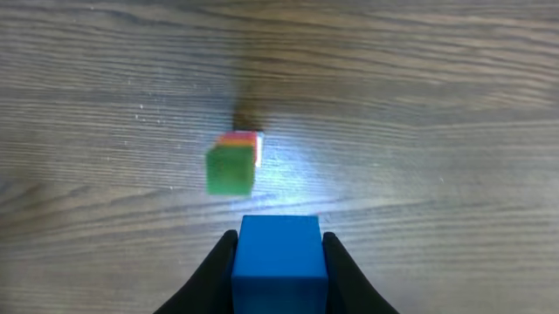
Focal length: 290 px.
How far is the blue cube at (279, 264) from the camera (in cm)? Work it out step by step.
Actual size ≈ 2.4 cm
Opposite edges: (234, 264), (325, 264)
Size in the image = 325 − 234 = 91 px
Distance from the camera = focal length × actual size / size in the image = 290 × 2.4 / 91 = 7.6 cm
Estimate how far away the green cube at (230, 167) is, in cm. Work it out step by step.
Actual size ≈ 3.3 cm
Opposite edges: (230, 146), (230, 194)
Size in the image = 194 − 146 = 48 px
Distance from the camera = focal length × actual size / size in the image = 290 × 3.3 / 48 = 19.9 cm
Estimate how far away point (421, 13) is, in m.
0.24
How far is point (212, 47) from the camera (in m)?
0.25
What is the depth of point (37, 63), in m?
0.26
